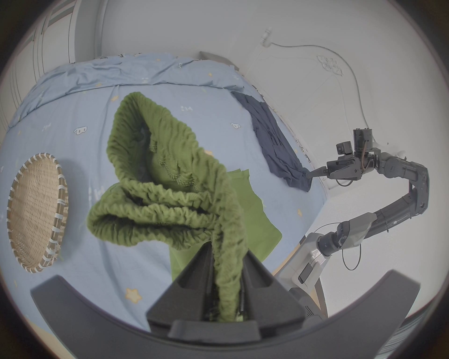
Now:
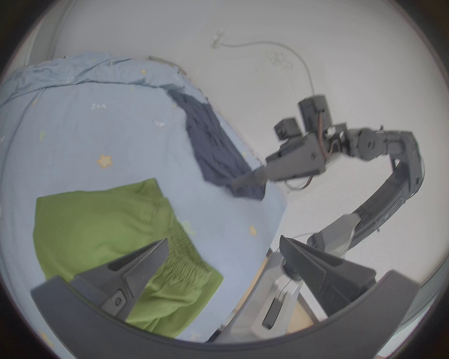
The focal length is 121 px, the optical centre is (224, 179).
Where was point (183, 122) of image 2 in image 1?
[250, 123]
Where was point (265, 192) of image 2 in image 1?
[310, 185]
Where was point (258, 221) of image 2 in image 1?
[303, 207]
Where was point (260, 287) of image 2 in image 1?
[299, 253]
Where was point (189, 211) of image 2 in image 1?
[263, 192]
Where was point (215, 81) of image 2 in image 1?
[269, 79]
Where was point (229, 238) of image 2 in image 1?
[284, 214]
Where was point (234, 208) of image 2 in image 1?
[289, 194]
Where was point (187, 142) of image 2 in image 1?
[256, 141]
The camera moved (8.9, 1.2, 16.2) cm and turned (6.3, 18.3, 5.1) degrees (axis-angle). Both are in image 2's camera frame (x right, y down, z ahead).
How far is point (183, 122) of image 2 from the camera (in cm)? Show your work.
Same point in image 1: (250, 123)
Lens distortion: too large to triangulate
Estimated depth: about 47.1 cm
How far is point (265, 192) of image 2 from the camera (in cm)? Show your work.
Same point in image 1: (310, 185)
Lens distortion: too large to triangulate
Estimated depth: about 53.9 cm
